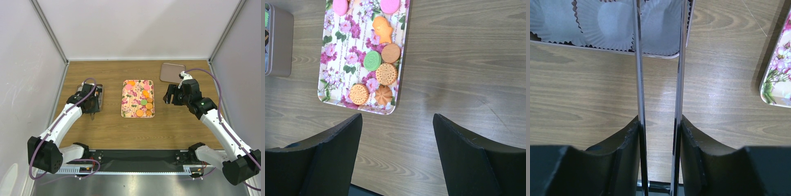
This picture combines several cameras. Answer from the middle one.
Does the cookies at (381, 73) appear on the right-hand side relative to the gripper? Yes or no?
no
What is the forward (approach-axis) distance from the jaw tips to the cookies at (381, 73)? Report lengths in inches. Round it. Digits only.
7
